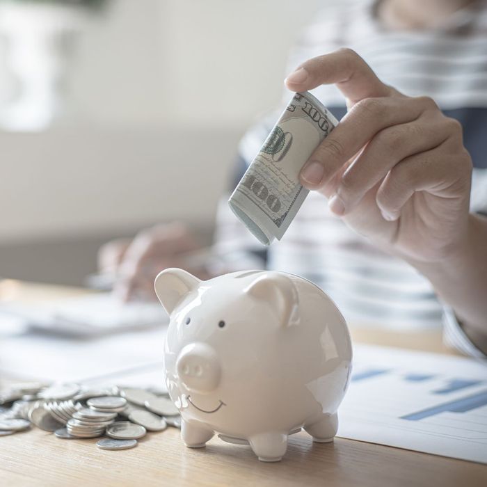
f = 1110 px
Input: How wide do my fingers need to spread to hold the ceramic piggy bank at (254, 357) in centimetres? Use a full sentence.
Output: The ceramic piggy bank at (254, 357) is approximately 9 centimetres in width.
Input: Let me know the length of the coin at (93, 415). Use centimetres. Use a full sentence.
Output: Physically, the coin at (93, 415) is about 2 centimetres in length.
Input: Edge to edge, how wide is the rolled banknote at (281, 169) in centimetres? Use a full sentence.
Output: The rolled banknote at (281, 169) is roughly 3 centimetres across.
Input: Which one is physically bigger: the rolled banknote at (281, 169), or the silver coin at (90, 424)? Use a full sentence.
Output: In the comparison of the rolled banknote at (281, 169) and the silver coin at (90, 424), the larger is the rolled banknote.
